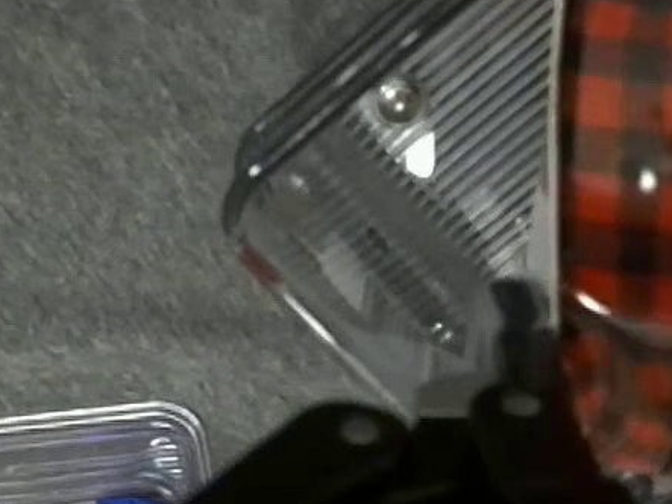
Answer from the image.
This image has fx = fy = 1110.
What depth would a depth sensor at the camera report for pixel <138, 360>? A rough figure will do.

about 11 in

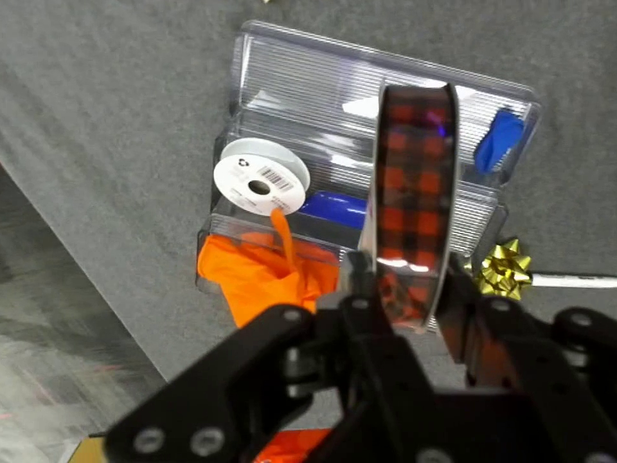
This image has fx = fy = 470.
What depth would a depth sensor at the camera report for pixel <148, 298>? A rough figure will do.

about 25 in

